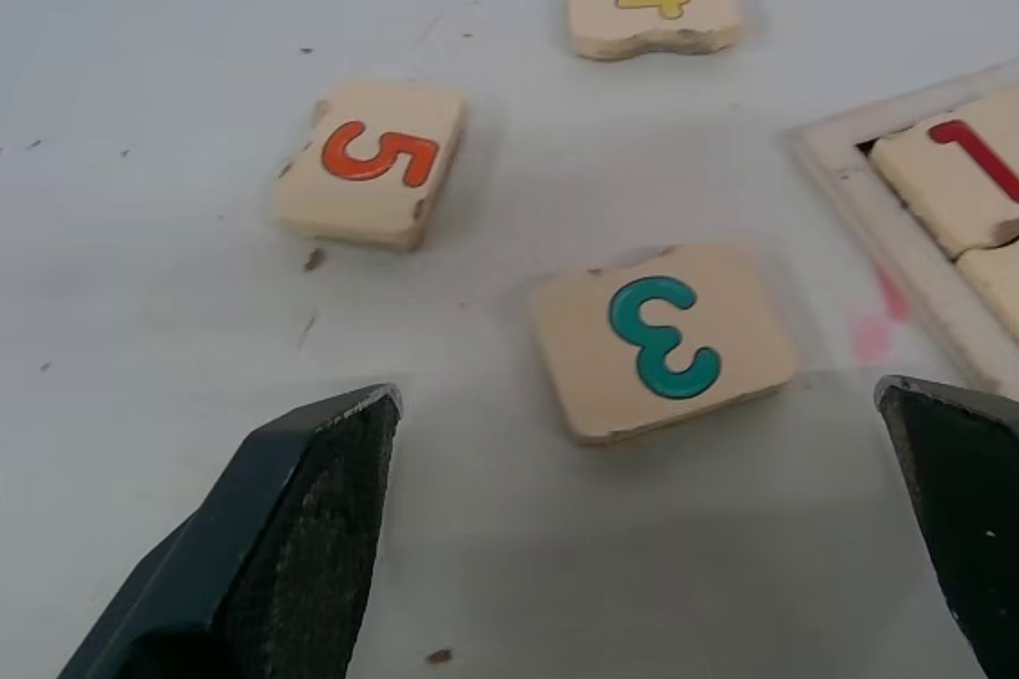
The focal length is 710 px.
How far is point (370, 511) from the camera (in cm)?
9.1
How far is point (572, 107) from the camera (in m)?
0.14
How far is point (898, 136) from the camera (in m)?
0.13
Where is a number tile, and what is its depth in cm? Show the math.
Position in the image: (634, 6)
Edge pixels: (569, 12), (735, 0)
Apparent span = √((735 - 569)² + (12 - 0)²) = 166 px
Physical span ≈ 3.5 cm
Depth = focal length × physical span / apparent span = 710 × 3.5 / 166 = 15.0 cm
